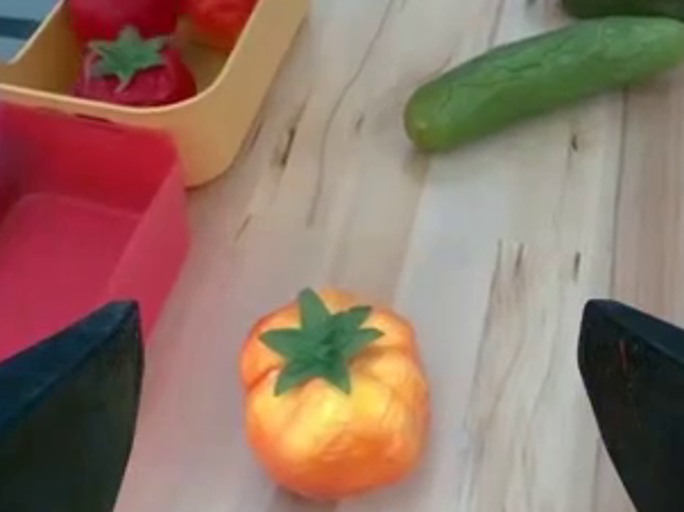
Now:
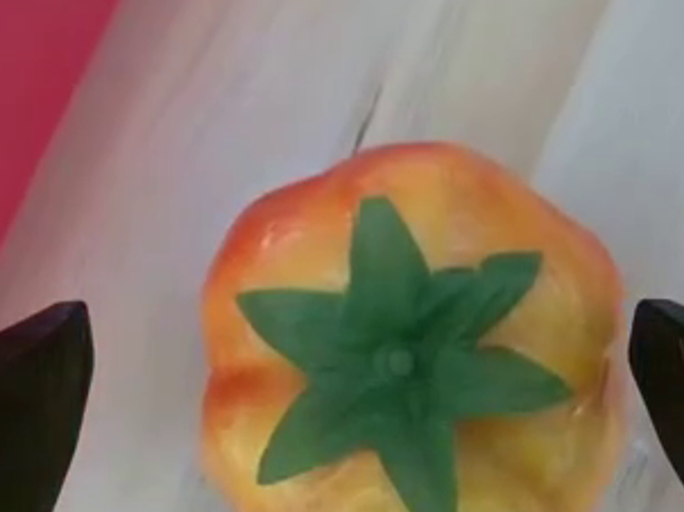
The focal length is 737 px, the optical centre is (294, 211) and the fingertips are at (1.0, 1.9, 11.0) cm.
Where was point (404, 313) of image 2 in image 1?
[324, 332]
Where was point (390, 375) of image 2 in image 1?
[321, 352]
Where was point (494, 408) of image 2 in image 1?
[361, 345]
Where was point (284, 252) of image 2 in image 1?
[274, 321]
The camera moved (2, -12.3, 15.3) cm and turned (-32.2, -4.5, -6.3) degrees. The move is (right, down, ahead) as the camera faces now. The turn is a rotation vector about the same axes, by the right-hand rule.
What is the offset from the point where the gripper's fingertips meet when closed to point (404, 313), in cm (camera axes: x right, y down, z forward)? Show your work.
Same point in image 1: (324, 332)
Lens distortion: small
With the camera's turn undone = (324, 332) rotated by (32.2, 4.5, 6.3) degrees = (398, -93)
Shift in y = -93 - 313 = -406 px
Pixels from centre = -93 - 211 = -304 px
Depth = (focal length × move down - pixels from centre × move ahead) / shift = (737 × (-12.3) - (-304) × 15.3) / (-406) = (-9065.1 - (-4651.2)) / (-406) = -4413.9 / (-406) = 10.9 cm
Right of the camera = (x - centre x) × depth / focal length = (404 - 294) × 10.9 / 737 = 1.6 cm
Down from the camera = (y - centre y) × depth / focal length = (313 - 211) × 10.9 / 737 = 1.5 cm
From the fingertips = (right, down, depth) - fingertips = (1.6, 1.5, 10.9) - (1.0, 1.9, 11.0) = (0.6, -0.4, -0.1) cm
Between the fingers? yes
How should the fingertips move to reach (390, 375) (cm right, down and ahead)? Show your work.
Same point in image 1: (321, 352)
Lens distortion: small
With the camera's turn undone = (321, 352) rotated by (32.2, 4.5, 6.3) degrees = (391, -71)
Shift in y = -71 - 375 = -446 px
Pixels from centre = -71 - 211 = -282 px
Depth = (focal length × move down - pixels from centre × move ahead) / shift = (737 × (-12.3) - (-282) × 15.3) / (-446) = (-9065.1 - (-4314.6)) / (-446) = -4750.5 / (-446) = 10.7 cm
Right of the camera = (x - centre x) × depth / focal length = (390 - 294) × 10.7 / 737 = 1.4 cm
Down from the camera = (y - centre y) × depth / focal length = (375 - 211) × 10.7 / 737 = 2.4 cm
From the fingertips = (right, down, depth) - fingertips = (1.4, 2.4, 10.7) - (1.0, 1.9, 11.0) = (0.4, 0.5, -0.3) cm
Between the fingers? yes
